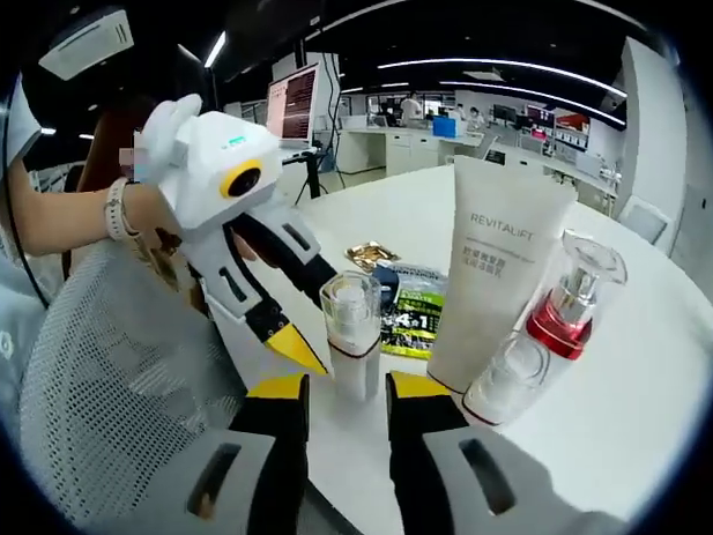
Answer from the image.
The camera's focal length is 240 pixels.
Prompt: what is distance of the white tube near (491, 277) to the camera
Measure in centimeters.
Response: 10.8 cm

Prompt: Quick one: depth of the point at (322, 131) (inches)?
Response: 140.6 in

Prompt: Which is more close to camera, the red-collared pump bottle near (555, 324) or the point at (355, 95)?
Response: the red-collared pump bottle near (555, 324)

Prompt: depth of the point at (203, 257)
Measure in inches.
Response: 5.3 in

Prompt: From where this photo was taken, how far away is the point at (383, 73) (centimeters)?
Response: 407.3 cm

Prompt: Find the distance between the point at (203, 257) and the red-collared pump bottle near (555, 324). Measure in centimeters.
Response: 20.0 cm

